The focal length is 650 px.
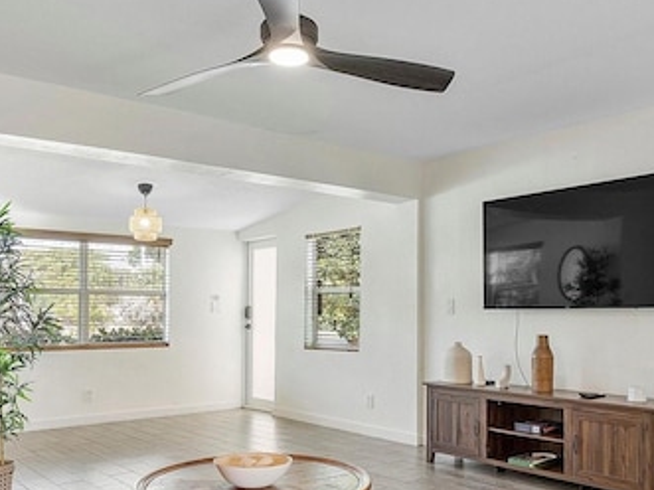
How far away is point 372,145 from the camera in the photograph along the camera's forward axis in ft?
17.7

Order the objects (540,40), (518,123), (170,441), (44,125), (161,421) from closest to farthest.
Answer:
1. (540,40)
2. (44,125)
3. (518,123)
4. (170,441)
5. (161,421)

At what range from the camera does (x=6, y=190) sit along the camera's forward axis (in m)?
6.05

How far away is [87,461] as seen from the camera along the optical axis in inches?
203

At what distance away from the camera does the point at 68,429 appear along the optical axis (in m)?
6.54

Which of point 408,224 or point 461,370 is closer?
point 461,370

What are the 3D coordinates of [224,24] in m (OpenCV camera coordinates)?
(-0.48, -1.02, 3.18)

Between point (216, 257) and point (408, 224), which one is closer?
point (408, 224)

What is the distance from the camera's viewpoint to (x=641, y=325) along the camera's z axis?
4.33 metres

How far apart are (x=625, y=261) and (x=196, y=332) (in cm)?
507

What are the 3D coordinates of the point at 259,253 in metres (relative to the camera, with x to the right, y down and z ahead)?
(-0.85, 0.14, 8.27)

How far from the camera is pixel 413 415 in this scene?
18.9ft

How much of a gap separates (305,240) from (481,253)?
2454mm

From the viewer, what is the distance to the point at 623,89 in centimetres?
406

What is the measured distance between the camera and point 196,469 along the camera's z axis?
9.40 ft

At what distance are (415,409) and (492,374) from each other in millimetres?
884

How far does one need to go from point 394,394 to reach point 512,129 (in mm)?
2620

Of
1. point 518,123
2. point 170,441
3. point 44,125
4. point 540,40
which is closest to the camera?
point 540,40

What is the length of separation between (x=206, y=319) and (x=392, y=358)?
279 cm

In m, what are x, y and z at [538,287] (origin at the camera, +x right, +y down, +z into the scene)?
(1.58, 0.33, 4.80)

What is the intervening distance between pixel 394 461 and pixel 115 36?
12.1 ft

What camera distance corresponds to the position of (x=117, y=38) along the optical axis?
334 centimetres

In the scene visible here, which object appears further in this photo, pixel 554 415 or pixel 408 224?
pixel 408 224
